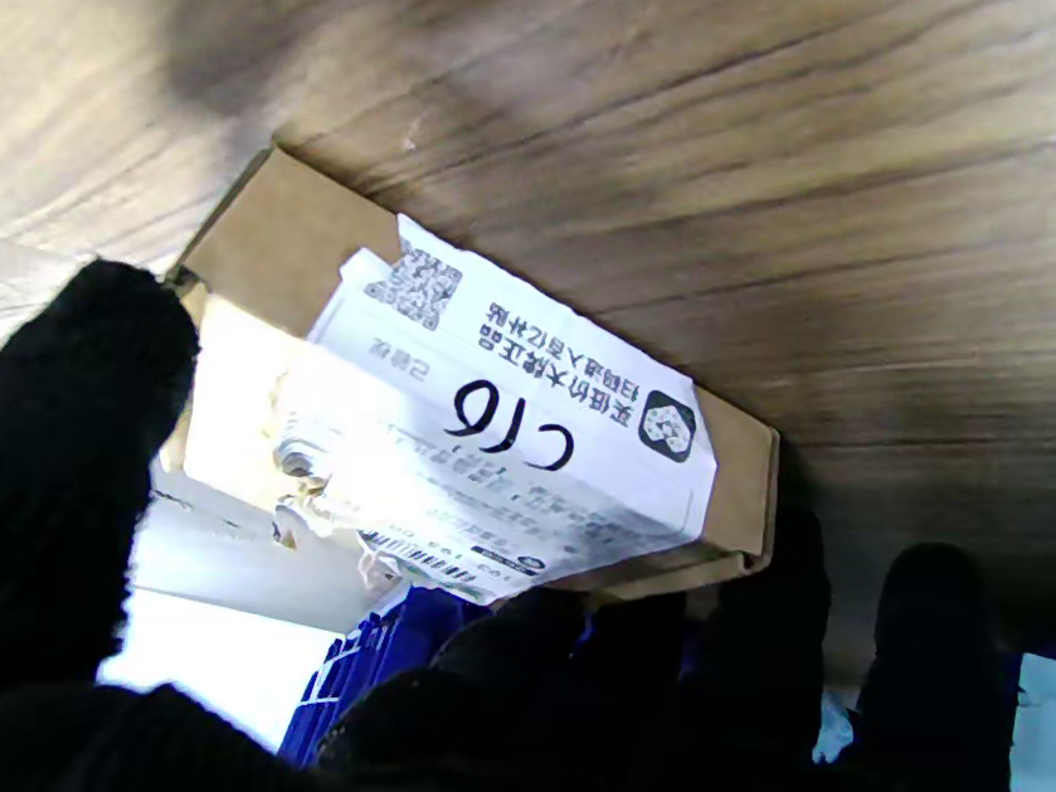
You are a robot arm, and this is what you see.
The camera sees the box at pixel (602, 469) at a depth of 10.5 cm.
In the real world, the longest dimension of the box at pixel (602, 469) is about 9.5 cm.
